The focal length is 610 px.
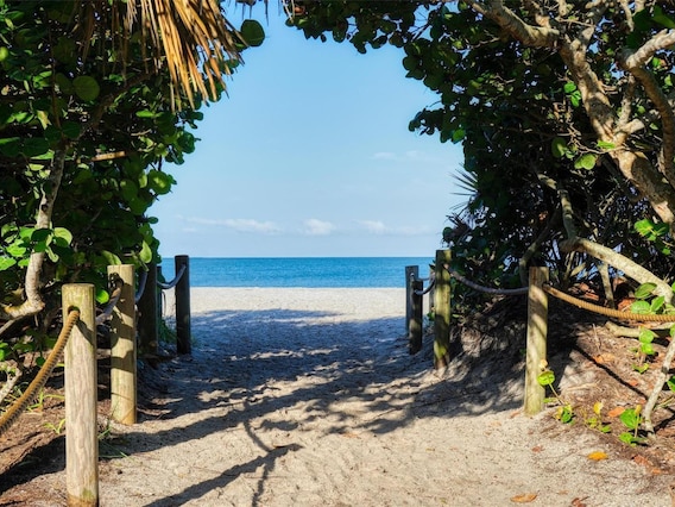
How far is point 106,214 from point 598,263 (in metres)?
4.70

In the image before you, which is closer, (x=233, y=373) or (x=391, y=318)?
(x=233, y=373)

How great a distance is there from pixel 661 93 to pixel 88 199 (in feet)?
11.5

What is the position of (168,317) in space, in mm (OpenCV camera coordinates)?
(-2987, 1122, 10716)

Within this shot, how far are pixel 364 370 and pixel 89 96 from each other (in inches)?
196

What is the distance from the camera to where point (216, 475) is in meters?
3.83

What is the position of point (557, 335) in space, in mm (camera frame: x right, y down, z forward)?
(2059, 761, 5720)

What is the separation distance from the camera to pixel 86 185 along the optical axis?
157 inches

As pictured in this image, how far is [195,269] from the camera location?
2969 inches

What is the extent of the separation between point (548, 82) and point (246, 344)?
19.3 feet

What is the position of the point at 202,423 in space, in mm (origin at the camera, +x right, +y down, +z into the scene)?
(-1088, 1366, 4901)

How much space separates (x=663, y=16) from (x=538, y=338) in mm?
2605

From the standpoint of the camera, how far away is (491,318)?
22.3ft

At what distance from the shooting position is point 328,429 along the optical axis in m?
4.95

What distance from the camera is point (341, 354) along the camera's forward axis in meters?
8.44

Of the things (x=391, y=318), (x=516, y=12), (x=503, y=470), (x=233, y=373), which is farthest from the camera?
(x=391, y=318)

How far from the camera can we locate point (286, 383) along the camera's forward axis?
6467 mm

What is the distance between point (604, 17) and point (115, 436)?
201 inches

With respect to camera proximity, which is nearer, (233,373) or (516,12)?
(516,12)

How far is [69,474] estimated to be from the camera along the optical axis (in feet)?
9.27

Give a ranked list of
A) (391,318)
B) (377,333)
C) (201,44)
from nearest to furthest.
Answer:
(201,44), (377,333), (391,318)

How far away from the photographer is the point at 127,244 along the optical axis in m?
4.14

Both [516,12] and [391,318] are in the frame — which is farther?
[391,318]
